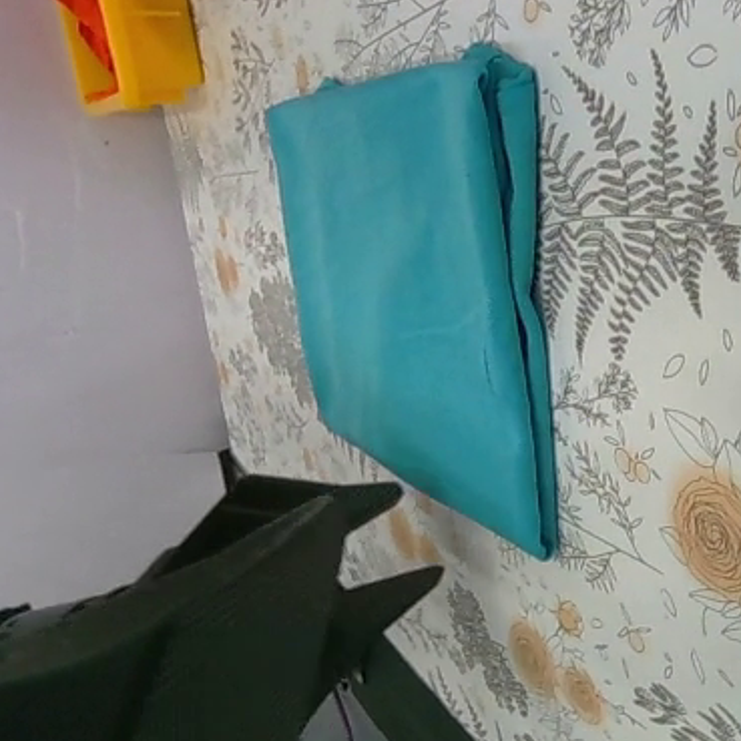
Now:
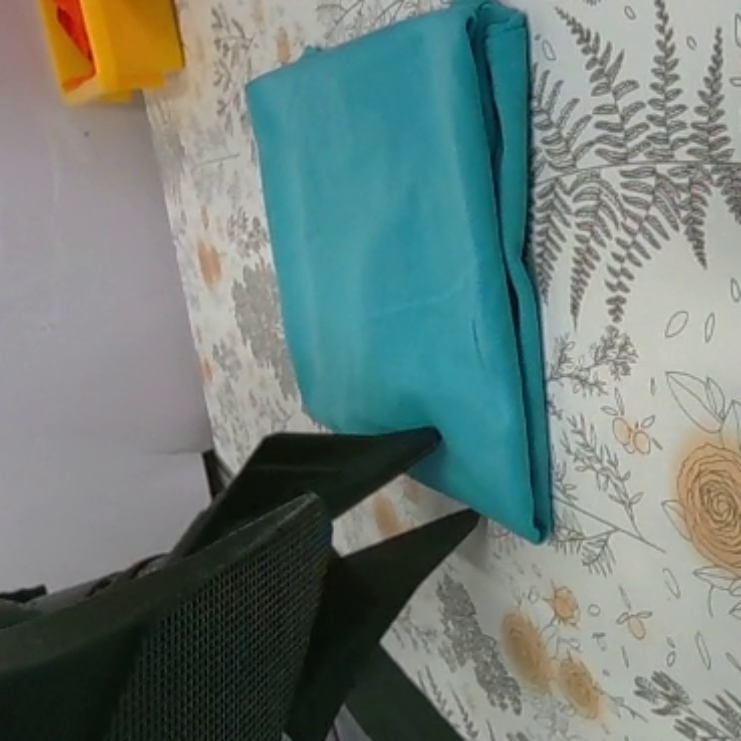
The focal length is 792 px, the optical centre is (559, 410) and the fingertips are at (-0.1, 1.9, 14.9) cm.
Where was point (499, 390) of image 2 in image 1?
[508, 417]
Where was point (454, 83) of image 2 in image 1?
[467, 132]
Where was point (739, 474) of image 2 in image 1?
[731, 507]
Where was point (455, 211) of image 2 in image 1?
[467, 250]
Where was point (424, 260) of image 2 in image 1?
[438, 292]
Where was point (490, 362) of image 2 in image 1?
[500, 390]
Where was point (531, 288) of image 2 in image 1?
[538, 323]
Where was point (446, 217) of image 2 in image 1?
[459, 255]
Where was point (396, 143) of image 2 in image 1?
[411, 181]
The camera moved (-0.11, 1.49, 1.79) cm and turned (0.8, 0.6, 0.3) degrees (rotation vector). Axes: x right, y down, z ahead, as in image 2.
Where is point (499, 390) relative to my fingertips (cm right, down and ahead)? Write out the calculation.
Match in image 1: (508, 417)
Lens distortion: small
Corrected for the turn = (508, 417) rotated by (-0.8, -0.6, -0.3) degrees = (500, 428)
Parallax in y = 428 - 390 = 38 px
Pixels from centre = 428 - 410 = 18 px
Depth = (focal length · move down - pixels from centre · move ahead) / parallax = (792 · 1.49 - 18 · 1.79) / 38 = (1180.08 - 32.22) / 38 = 1147.86 / 38 = 30.2 cm
Right of the camera = (x - centre x) · depth / focal length = (499 - 559) · 30.2 / 792 = -2.3 cm
Down from the camera = (y - centre y) · depth / focal length = (390 - 410) · 30.2 / 792 = -0.8 cm
Offset = (right, down, depth) - fingertips = (-2.3, -0.8, 30.2) - (-0.1, 1.9, 14.9) = (-2.2, -2.7, 15.3) cm
If I closed now, would that point be between the fingertips? no
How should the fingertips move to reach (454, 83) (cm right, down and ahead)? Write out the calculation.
Match in image 1: (467, 132)
Lens distortion: small
Corrected for the turn = (467, 132) rotated by (-0.8, -0.6, -0.3) degrees = (458, 145)
Parallax in y = 145 - 83 = 62 px
Pixels from centre = 145 - 410 = -265 px
Depth = (focal length · move down - pixels from centre · move ahead) / parallax = (792 · 1.49 - (-265) · 1.79) / 62 = (1180.08 - (-474.35)) / 62 = 1654.43 / 62 = 26.7 cm
Right of the camera = (x - centre x) · depth / focal length = (454 - 559) · 26.7 / 792 = -3.5 cm
Down from the camera = (y - centre y) · depth / focal length = (83 - 410) · 26.7 / 792 = -11.0 cm
Offset = (right, down, depth) - fingertips = (-3.5, -11.0, 26.7) - (-0.1, 1.9, 14.9) = (-3.4, -12.9, 11.8) cm
If I closed now, would that point be between the fingertips? no
